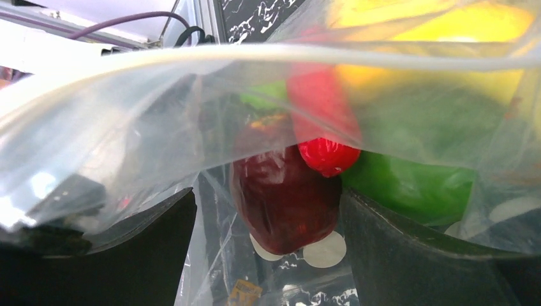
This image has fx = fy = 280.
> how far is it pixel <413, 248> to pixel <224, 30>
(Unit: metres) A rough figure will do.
They're about 0.44 m apart.
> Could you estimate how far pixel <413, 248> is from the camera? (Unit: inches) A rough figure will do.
I'd say 3 in.
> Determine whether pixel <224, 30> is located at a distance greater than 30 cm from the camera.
yes
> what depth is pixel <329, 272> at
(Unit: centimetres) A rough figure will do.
Depth: 24 cm.
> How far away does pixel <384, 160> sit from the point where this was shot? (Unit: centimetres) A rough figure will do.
About 13 cm from the camera.
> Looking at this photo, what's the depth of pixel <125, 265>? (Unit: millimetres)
Estimated at 76 mm.
